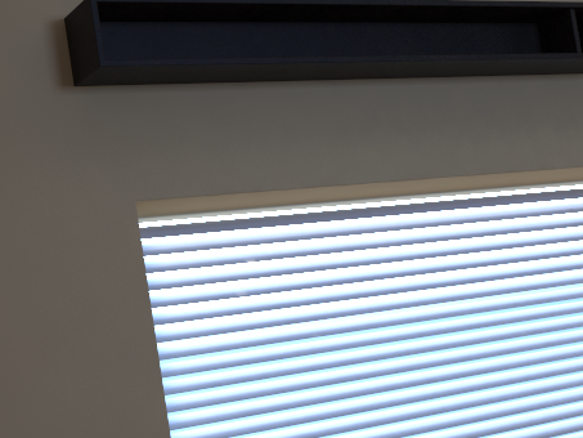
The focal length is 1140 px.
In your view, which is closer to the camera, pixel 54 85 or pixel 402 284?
pixel 54 85

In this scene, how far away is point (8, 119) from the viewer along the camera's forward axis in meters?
3.34

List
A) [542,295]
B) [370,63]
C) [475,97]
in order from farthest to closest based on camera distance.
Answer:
[542,295] > [475,97] > [370,63]

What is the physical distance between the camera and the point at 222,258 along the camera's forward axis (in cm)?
406

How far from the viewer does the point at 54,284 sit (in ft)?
10.9

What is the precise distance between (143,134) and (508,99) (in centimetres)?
154

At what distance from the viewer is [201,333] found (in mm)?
3947

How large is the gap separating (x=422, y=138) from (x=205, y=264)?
90cm

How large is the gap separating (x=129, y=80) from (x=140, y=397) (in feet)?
3.19

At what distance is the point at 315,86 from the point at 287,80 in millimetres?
119

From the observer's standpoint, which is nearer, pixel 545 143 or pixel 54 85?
pixel 54 85

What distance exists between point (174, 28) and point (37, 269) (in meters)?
0.91

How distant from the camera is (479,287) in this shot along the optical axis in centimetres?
469

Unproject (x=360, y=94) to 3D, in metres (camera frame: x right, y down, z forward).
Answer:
(0.24, -0.43, 4.06)

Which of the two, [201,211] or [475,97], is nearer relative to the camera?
[201,211]

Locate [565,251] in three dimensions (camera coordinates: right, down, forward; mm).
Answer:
(1143, 143, 4950)

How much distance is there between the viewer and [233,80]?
3757 mm

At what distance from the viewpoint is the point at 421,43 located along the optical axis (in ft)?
13.8

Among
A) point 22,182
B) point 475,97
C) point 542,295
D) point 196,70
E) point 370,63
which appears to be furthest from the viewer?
point 542,295

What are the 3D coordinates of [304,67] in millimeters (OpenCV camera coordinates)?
(37, -486, 3755)

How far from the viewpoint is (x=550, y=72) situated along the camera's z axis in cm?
454

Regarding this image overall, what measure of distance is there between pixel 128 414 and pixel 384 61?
56.9 inches

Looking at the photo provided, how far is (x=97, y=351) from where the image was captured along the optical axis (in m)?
3.36
